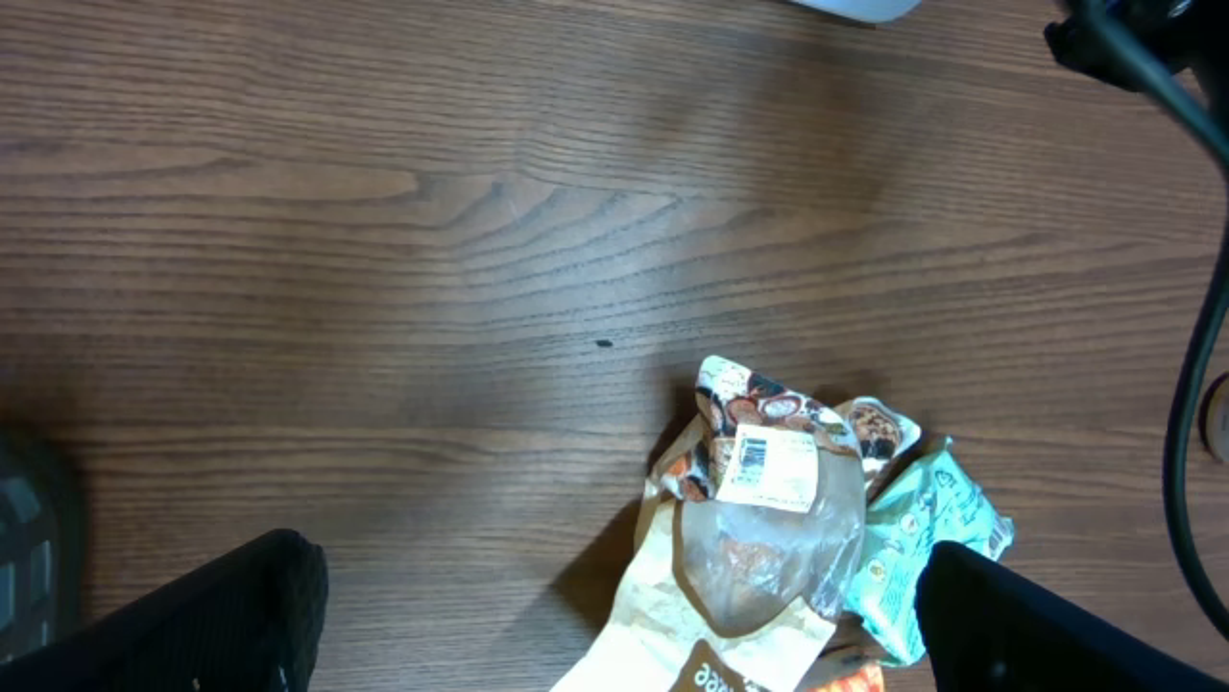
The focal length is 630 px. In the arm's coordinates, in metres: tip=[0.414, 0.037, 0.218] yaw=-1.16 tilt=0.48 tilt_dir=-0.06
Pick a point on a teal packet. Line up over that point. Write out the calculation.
Teal packet: pixel (932, 508)
Where the gripper would land: (512, 399)
Gap right in the picture ≈ 0.231 m
Gap up in the picture ≈ -0.063 m
Picture right, in the arm's axes = (cos(yaw), sin(yaw)) = (cos(-1.16), sin(-1.16)) = (0.399, -0.917)
Picture up, in the arm's axes = (-sin(yaw), cos(yaw)) = (0.917, 0.399)
Move = gap right × picture right + gap up × picture up = 0.231 × (0.399, -0.917) + (-0.063) × (0.917, 0.399) = (0.034, -0.237) m
New position = tip + move = (0.414, 0.037) + (0.034, -0.237) = (0.448, -0.200) m
Length of the move = √(0.034² + (-0.237)²) = 0.239 m
Lined up before the move (within 0.02 m)? 0.239 ≥ 0.02, so no
